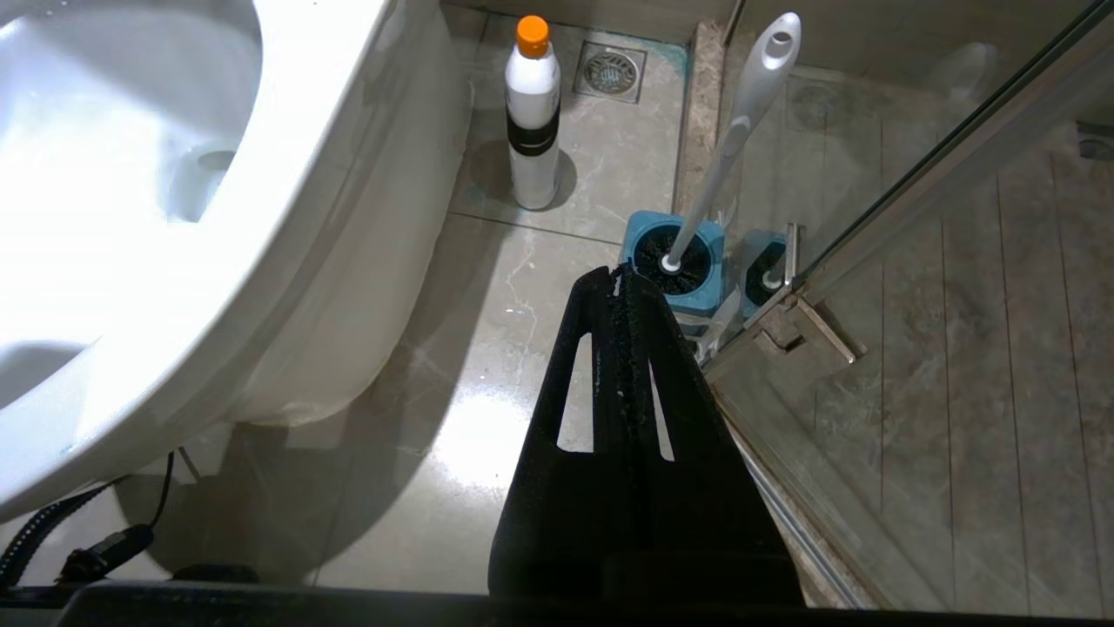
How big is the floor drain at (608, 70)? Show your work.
Real size ≈ 9.6 cm
Opposite edges: (579, 65), (640, 77)
Size in the image = √((640 - 579)² + (77 - 65)²) = 62 px
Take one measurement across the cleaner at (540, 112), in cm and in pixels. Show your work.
Real size ≈ 5.5 cm
Opposite edges: (507, 112), (559, 112)
Size in the image = 559 - 507 = 52 px
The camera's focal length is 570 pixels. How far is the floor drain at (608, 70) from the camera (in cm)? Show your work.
Distance from the camera = focal length · real size / size in the image = 570 · 9.6 / 62 = 88.3 cm
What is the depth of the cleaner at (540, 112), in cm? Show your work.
Distance from the camera = focal length · real size / size in the image = 570 · 5.5 / 52 = 60.3 cm
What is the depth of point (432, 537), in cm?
64.2
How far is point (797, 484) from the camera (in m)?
0.635
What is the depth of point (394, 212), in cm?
61.5
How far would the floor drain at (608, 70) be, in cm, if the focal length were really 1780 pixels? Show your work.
Distance from the camera = focal length · real size / size in the image = 1780 · 9.6 / 62 = 275.6 cm
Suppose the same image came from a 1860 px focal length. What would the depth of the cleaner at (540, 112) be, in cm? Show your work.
Distance from the camera = focal length · real size / size in the image = 1860 · 5.5 / 52 = 196.7 cm
